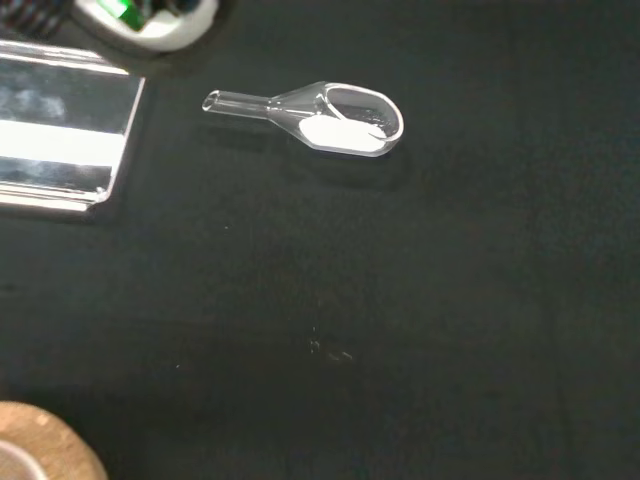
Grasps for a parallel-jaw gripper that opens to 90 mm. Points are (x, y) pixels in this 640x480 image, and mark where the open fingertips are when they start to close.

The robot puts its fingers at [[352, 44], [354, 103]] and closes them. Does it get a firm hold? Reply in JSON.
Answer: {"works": false, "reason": "misses"}

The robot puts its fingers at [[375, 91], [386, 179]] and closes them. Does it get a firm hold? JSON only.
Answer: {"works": true}

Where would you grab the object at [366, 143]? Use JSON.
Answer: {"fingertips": [[303, 165], [317, 80]]}

